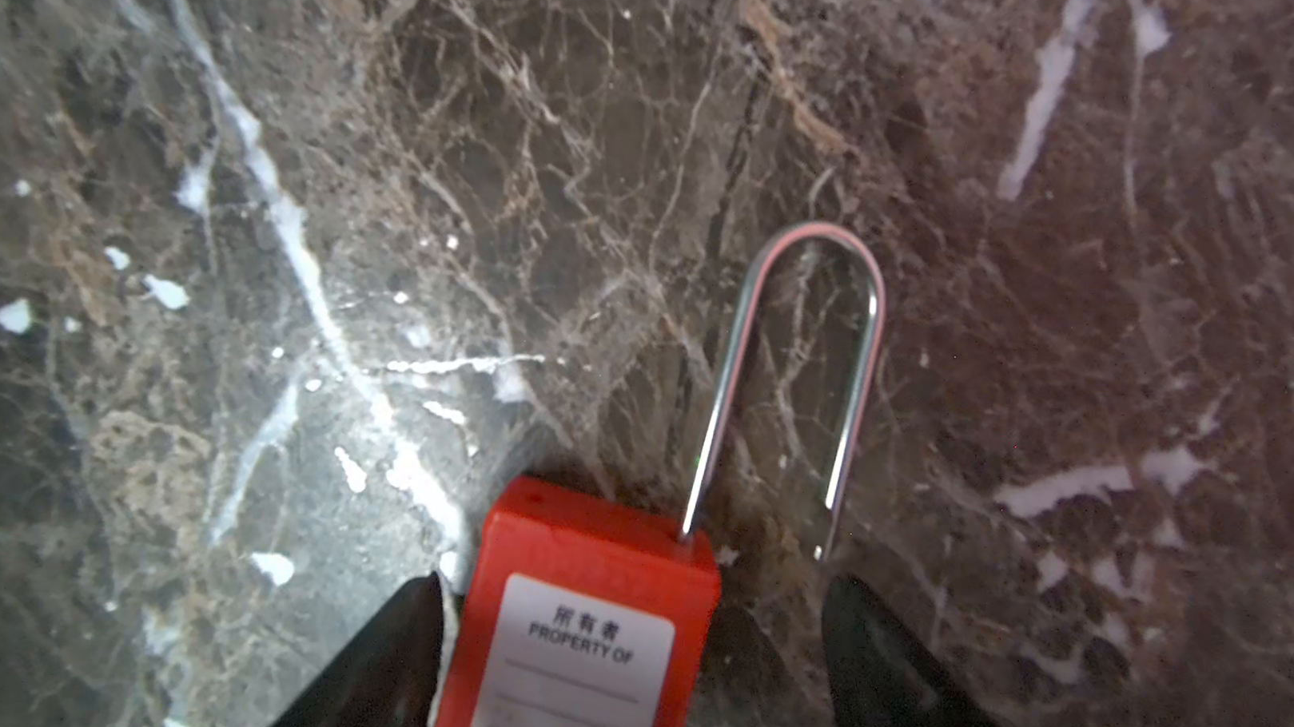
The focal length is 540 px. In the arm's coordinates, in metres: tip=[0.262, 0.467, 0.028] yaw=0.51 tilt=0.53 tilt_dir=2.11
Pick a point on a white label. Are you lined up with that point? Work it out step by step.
White label: pixel (579, 656)
Spot straight below the gripper: (622, 604)
Offset right in the image ~ -0.006 m
Offset up in the image ~ -0.003 m
Image right, in the arm's axes = (cos(yaw), sin(yaw)) = (cos(0.51), sin(0.51)) = (0.873, 0.488)
Image up, in the arm's axes = (-sin(yaw), cos(yaw)) = (-0.488, 0.873)
Move = offset right * image right + offset up * image up = -0.006 * (0.873, 0.488) + (-0.003) * (-0.488, 0.873) = (-0.004, -0.006) m
Target = tip + move = (0.262, 0.467) + (-0.004, -0.006) = (0.258, 0.461) m
Length of the move = sqrt((-0.004)**2 + (-0.006)**2) = 0.007 m
Lined up (within 0.02 m)? 0.007 < 0.02, so yes
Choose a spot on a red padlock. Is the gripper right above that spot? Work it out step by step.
Red padlock: pixel (595, 586)
Spot straight below the gripper: (622, 604)
Offset right in the image ~ -0.003 m
Offset up in the image ~ 0.006 m
Image right, in the arm's axes = (cos(yaw), sin(yaw)) = (cos(0.51), sin(0.51)) = (0.873, 0.488)
Image up, in the arm's axes = (-sin(yaw), cos(yaw)) = (-0.488, 0.873)
Move = offset right * image right + offset up * image up = -0.003 * (0.873, 0.488) + 0.006 * (-0.488, 0.873) = (-0.006, 0.004) m
Target = tip + move = (0.262, 0.467) + (-0.006, 0.004) = (0.256, 0.471) m
Length of the move = sqrt((-0.006)**2 + 0.004**2) = 0.007 m
Lined up (within 0.02 m)? 0.007 < 0.02, so yes
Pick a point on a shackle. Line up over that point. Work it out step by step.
Shackle: pixel (808, 230)
Spot straight below the gripper: (622, 604)
Offset right in the image ~ 0.036 m
Offset up in the image ~ 0.062 m
Image right, in the arm's axes = (cos(yaw), sin(yaw)) = (cos(0.51), sin(0.51)) = (0.873, 0.488)
Image up, in the arm's axes = (-sin(yaw), cos(yaw)) = (-0.488, 0.873)
Move = offset right * image right + offset up * image up = 0.036 * (0.873, 0.488) + 0.062 * (-0.488, 0.873) = (0.001, 0.072) m
Target = tip + move = (0.262, 0.467) + (0.001, 0.072) = (0.263, 0.539) m
Length of the move = sqrt(0.001**2 + 0.072**2) = 0.072 m
Already lined up (within 0.02 m)? 0.072 >= 0.02, so no
